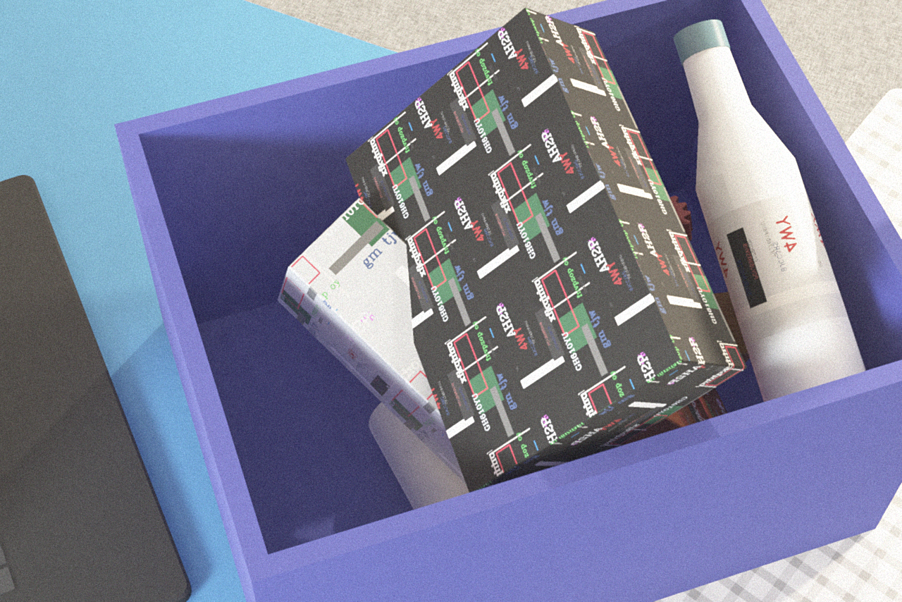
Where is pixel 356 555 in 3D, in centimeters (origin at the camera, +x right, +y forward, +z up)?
(-4.7, 82.5, -12.7)

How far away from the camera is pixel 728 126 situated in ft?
3.128

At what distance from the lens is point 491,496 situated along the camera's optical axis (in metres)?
0.836

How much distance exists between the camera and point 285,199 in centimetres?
105.5

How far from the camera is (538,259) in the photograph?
0.865m

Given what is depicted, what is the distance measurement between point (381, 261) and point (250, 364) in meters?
0.234

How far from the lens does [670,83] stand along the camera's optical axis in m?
1.093

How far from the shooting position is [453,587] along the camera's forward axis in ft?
2.971

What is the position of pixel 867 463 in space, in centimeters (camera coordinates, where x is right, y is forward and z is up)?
(24.4, 96.4, -9.5)

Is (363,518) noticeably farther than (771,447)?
Yes

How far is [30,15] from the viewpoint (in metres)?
1.292

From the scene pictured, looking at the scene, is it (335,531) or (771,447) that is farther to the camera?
(335,531)

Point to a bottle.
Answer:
(763, 230)

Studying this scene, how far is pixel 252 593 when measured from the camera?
847 mm

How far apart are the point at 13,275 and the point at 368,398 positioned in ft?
0.872

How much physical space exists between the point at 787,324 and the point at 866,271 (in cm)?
6.8

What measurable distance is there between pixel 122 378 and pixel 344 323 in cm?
26.5

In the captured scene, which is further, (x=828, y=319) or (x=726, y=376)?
(x=828, y=319)
